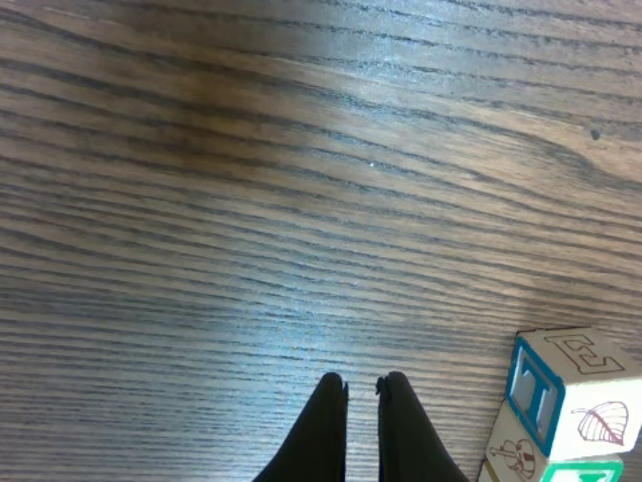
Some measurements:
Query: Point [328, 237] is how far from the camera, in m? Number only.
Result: 0.129
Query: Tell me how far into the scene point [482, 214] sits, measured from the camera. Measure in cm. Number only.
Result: 13.0
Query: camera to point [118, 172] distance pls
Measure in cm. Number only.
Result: 11.8
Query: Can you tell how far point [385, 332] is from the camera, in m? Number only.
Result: 0.143
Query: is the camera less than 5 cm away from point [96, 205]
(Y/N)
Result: N
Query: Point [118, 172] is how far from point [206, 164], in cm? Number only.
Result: 2.3
